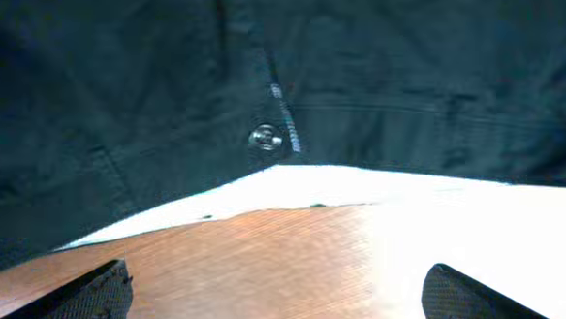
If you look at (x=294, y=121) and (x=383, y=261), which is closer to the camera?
(x=294, y=121)

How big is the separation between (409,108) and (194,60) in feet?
0.477

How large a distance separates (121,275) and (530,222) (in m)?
0.263

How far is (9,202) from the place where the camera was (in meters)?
0.228

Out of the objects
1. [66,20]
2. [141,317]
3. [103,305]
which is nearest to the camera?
[103,305]

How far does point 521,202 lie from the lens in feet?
0.731

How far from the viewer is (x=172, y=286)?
9.49 inches

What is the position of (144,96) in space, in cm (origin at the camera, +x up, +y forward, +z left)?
(4.3, 21.1, 9.3)

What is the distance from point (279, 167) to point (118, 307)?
144 millimetres

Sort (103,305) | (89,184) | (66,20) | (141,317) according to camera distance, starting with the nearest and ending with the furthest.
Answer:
(103,305), (66,20), (89,184), (141,317)

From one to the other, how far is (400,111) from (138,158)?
18.4 cm

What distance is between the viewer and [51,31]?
20.3cm

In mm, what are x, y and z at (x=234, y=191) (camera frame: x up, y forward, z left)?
(-23, 224, 35)

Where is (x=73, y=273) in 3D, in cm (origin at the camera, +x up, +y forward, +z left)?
(-9.0, 24.0, 16.5)

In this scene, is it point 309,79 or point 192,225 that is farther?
point 192,225

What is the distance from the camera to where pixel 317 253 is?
0.233 m

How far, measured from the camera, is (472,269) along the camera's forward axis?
0.770ft

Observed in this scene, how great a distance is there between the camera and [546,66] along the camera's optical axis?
0.203 metres

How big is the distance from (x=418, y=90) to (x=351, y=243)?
0.381ft

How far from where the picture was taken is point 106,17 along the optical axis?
20.0 cm

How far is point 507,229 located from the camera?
0.227 m

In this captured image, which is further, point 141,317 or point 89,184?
point 141,317

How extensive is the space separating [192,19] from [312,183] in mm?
134
